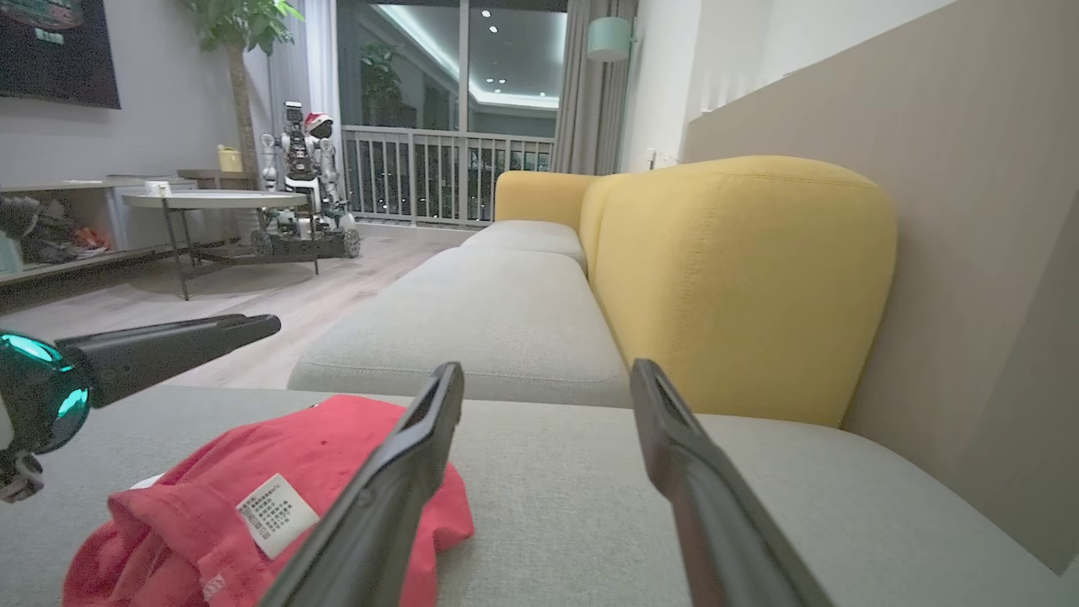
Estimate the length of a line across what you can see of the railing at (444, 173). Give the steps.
Real size ≈ 83.9 cm
Edge pixels: (441, 224), (448, 131)
Size in the image = √((448 - 441)² + (224 - 131)²) = 93 px
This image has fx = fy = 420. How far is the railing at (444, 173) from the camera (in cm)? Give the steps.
Depth = focal length × real size / size in the image = 420 × 83.9 / 93 = 378.9 cm
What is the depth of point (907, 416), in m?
0.536
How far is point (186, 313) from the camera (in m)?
1.749
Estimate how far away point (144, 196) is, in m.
1.790
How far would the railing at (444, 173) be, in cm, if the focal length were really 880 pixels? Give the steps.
Depth = focal length × real size / size in the image = 880 × 83.9 / 93 = 793.9 cm
